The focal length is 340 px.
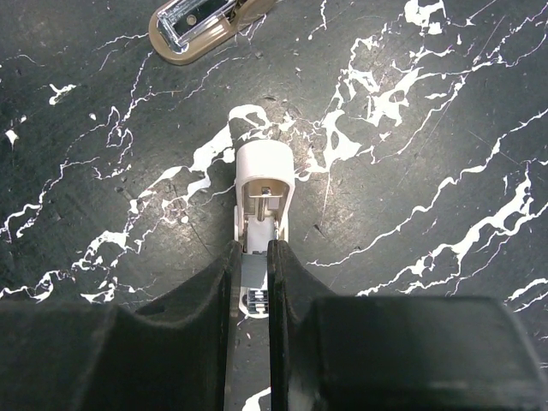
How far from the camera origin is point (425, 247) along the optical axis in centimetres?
20.4

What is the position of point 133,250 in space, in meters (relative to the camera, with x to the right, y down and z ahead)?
(-0.080, 0.024, 0.189)

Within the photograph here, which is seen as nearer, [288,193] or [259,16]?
[288,193]

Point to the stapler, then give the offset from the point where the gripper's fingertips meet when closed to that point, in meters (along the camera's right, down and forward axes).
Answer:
(201, 21), offset (-0.026, -0.105, 0.008)

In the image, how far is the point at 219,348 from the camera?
6.9cm

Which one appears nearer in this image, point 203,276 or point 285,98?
point 203,276

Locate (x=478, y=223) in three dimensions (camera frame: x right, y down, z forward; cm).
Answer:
(12.4, 0.9, 20.4)

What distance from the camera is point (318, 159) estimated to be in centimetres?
19.0

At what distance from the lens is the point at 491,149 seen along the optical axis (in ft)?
0.648

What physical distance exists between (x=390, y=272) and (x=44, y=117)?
0.694 feet

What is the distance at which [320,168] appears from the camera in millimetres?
191

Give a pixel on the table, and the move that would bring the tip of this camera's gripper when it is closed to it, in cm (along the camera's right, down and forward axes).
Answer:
(428, 214), offset (10.0, -1.3, 5.1)

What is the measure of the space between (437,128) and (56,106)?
20.8cm

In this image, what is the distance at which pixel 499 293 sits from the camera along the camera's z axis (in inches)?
8.39

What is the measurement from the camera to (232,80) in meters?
0.179

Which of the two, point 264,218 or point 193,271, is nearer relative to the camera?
point 264,218

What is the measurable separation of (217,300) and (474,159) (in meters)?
0.184

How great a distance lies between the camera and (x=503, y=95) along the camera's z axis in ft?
0.634

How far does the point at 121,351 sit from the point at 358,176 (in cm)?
17.7
